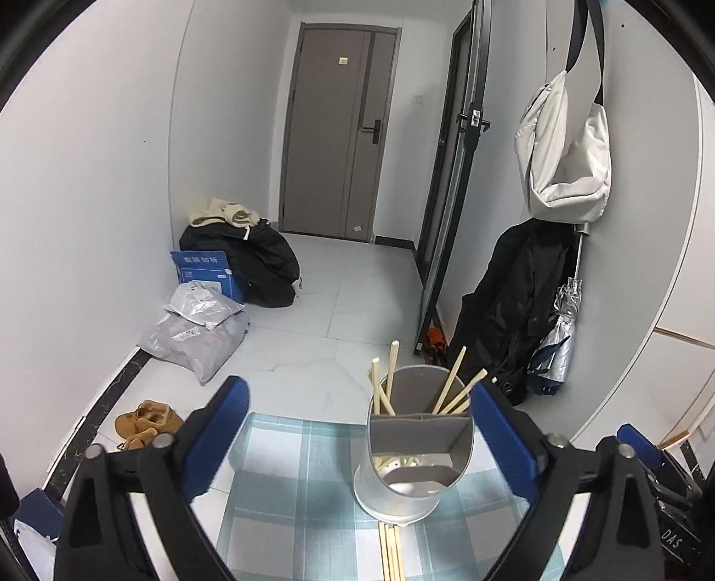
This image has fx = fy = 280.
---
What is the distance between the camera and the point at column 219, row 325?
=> 40.7 inches.
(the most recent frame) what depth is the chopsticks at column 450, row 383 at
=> 10.7 inches.
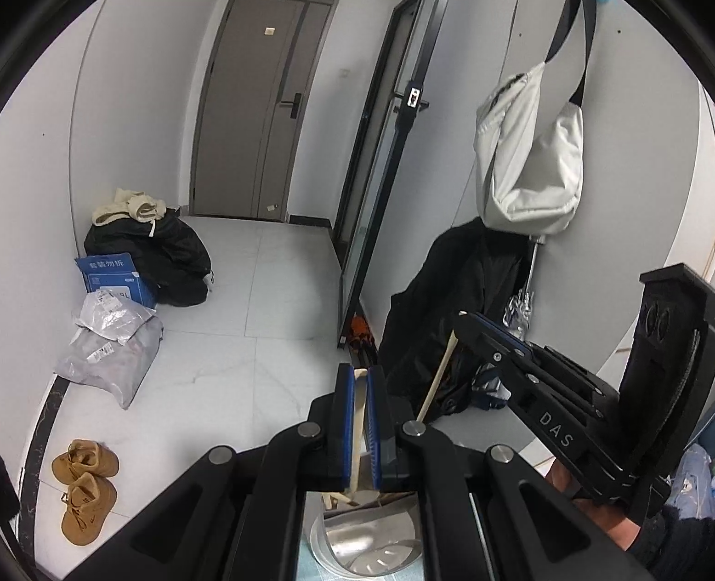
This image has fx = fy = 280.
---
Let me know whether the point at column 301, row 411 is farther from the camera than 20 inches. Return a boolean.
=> True
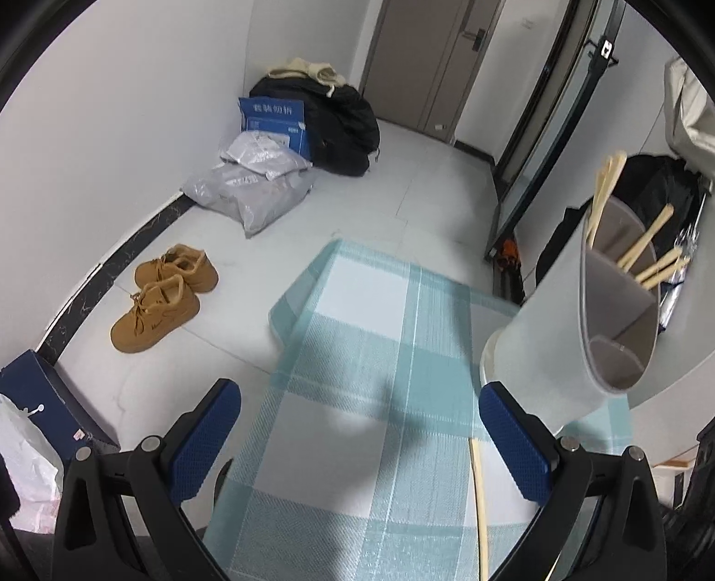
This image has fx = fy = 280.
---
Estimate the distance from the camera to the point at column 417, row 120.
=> 79.8 inches.
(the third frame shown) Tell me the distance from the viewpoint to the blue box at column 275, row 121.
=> 37.1 inches.
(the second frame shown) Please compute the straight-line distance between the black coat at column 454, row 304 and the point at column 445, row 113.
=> 26.5 inches.
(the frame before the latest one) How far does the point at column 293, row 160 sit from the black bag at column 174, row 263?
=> 57.0 inches.
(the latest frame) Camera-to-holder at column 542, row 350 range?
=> 6.1 inches.
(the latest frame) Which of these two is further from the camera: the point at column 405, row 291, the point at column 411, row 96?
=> The point at column 411, row 96.
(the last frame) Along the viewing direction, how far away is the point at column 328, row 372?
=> 7.8 inches.
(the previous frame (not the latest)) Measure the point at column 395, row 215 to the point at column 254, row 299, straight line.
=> 31.0 inches.
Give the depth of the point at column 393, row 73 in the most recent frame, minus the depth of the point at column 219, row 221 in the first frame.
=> 24.7 inches.
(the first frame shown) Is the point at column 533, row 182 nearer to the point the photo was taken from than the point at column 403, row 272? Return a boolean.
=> True
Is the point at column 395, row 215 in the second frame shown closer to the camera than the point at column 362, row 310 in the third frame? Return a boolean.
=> False
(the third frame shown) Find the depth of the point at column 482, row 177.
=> 69.1 inches.
